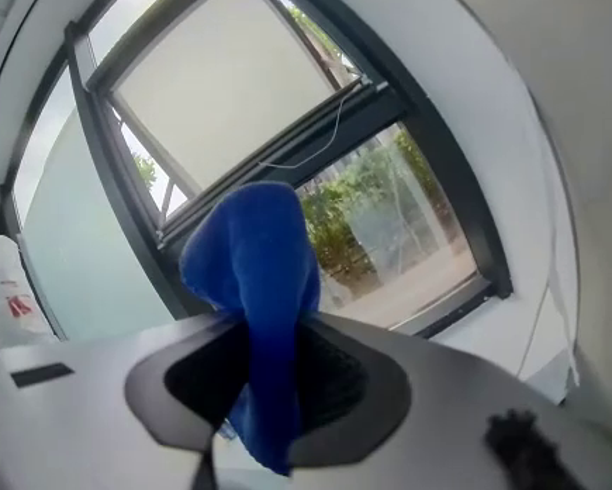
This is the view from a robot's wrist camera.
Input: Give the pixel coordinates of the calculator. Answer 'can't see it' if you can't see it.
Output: can't see it
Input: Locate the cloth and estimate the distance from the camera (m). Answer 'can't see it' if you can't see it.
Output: (x=260, y=265), 0.095 m
